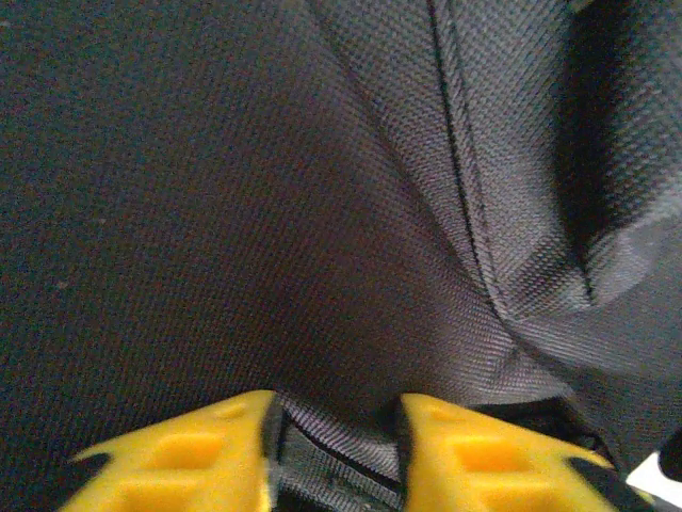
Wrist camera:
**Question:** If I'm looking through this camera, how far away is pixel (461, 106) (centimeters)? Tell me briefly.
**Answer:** In this image, the depth of pixel (461, 106) is roughly 8 centimeters.

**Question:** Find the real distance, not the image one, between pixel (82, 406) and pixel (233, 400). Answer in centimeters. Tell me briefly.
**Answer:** From pixel (82, 406) to pixel (233, 400) it is 3 centimeters.

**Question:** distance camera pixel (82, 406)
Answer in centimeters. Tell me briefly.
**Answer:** Along the camera's viewing axis, pixel (82, 406) is 8 centimeters out.

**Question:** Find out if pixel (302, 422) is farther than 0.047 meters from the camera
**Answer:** yes

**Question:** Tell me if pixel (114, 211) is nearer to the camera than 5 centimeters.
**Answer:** no

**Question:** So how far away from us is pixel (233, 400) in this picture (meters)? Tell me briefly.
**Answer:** The z-distance from the camera to pixel (233, 400) is 0.08 meters.

